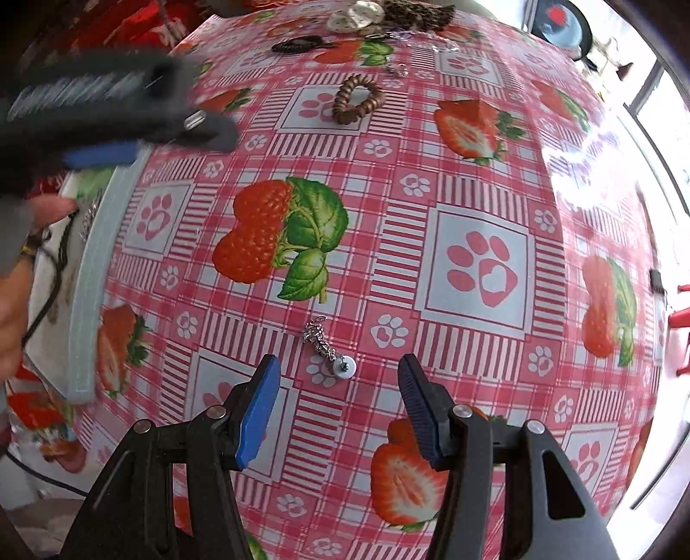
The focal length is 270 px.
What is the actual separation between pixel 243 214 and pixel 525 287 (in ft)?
0.623

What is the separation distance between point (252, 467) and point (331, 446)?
5.5 centimetres

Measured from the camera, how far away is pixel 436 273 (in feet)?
0.468

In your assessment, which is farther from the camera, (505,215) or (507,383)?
(505,215)

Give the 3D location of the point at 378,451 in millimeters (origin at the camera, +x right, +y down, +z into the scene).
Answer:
(22, 87, 127)

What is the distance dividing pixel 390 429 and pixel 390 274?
0.086 meters

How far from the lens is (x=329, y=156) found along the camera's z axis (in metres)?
0.170

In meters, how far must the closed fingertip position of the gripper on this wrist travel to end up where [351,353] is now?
0.014

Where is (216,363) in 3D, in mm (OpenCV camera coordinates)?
(-76, 44, 150)

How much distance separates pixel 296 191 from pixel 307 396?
12.9 cm

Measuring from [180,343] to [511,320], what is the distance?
21.1 cm

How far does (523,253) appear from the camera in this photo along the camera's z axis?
0.137 m

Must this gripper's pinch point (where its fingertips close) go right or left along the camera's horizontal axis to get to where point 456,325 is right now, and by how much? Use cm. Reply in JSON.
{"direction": "right", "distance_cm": 6.4}

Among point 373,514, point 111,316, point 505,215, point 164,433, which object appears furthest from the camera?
point 111,316

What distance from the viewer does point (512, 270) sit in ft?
0.445

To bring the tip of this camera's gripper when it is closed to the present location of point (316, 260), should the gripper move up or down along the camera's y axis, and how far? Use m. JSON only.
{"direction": "up", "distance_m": 0.056}

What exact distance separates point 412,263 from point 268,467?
14.9 centimetres

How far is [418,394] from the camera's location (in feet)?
0.292

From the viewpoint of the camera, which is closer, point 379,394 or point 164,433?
point 164,433

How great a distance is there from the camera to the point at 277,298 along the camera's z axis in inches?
6.00

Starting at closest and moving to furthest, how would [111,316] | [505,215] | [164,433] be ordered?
1. [164,433]
2. [505,215]
3. [111,316]

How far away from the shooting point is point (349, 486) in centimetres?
12.3

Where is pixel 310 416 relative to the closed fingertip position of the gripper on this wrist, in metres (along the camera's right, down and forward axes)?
(-0.016, 0.032, 0.007)

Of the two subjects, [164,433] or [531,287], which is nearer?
[164,433]

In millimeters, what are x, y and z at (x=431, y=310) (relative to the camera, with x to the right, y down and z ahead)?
(51, 9, 139)

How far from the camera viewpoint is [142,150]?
0.195 metres

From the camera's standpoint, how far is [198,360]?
0.499 ft
